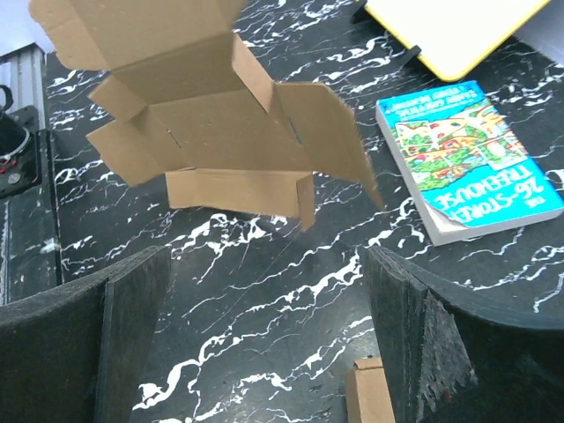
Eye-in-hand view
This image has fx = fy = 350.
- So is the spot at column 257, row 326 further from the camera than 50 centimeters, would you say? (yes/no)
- no
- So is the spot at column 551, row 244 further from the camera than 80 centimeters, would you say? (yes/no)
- no
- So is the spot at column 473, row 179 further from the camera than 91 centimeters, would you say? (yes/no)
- no
